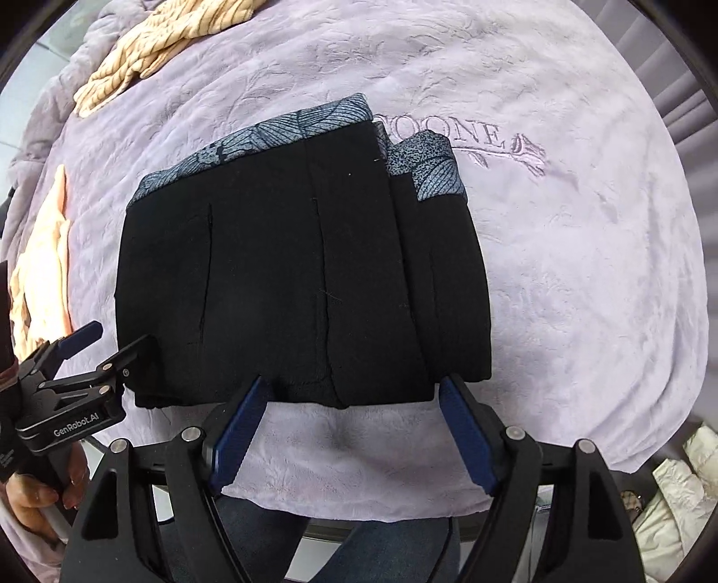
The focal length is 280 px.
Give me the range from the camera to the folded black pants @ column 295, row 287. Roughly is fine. Approximately 0.13m
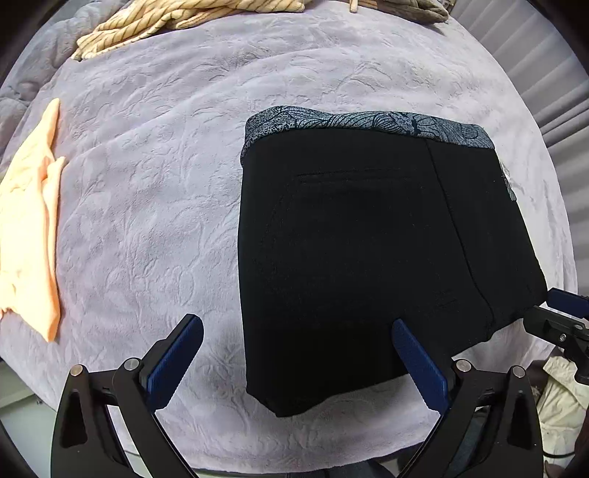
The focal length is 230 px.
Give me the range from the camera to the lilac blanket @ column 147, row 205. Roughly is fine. Approximately 0.18m
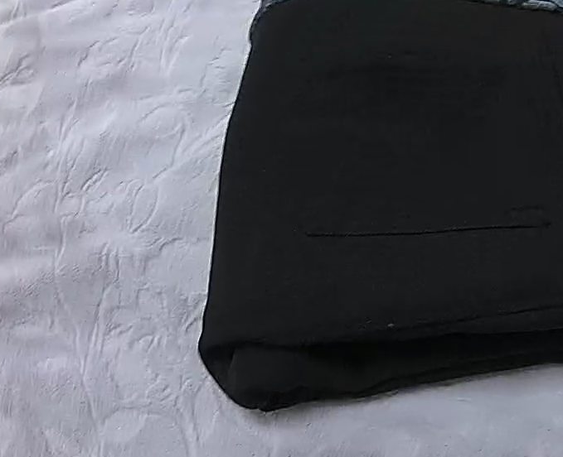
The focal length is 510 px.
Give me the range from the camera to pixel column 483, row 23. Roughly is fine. Approximately 0.24m
